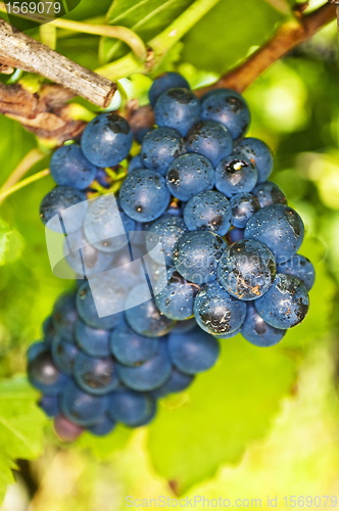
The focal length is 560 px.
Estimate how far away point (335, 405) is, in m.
0.312
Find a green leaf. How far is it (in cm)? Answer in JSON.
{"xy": [220, 413], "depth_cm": 22.6}
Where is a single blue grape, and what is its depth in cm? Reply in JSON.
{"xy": [247, 270], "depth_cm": 12.7}
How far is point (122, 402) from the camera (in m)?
0.190
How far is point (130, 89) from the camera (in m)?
0.168
